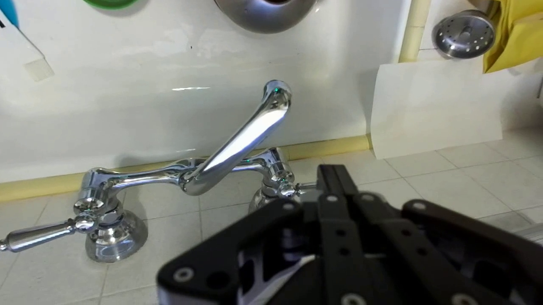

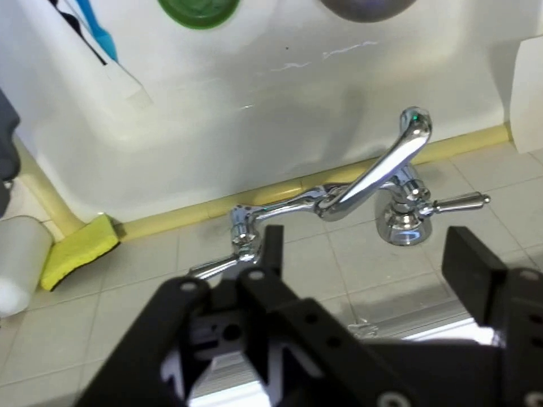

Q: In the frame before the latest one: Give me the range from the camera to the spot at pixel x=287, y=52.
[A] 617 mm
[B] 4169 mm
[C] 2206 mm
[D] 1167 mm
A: A
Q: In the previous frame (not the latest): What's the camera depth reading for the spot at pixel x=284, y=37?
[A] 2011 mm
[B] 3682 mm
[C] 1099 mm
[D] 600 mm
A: D
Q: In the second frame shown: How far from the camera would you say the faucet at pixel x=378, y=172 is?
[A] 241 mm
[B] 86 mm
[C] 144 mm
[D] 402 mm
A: D
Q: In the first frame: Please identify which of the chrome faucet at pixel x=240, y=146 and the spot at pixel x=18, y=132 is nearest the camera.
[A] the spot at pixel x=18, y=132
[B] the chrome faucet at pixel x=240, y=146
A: B
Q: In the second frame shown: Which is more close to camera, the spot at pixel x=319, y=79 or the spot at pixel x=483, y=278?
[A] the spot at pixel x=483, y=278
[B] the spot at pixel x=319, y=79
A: A
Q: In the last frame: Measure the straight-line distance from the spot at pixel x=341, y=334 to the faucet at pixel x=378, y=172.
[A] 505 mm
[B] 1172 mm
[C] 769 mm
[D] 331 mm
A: D
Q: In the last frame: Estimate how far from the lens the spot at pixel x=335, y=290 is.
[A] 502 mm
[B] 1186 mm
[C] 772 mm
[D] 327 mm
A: A
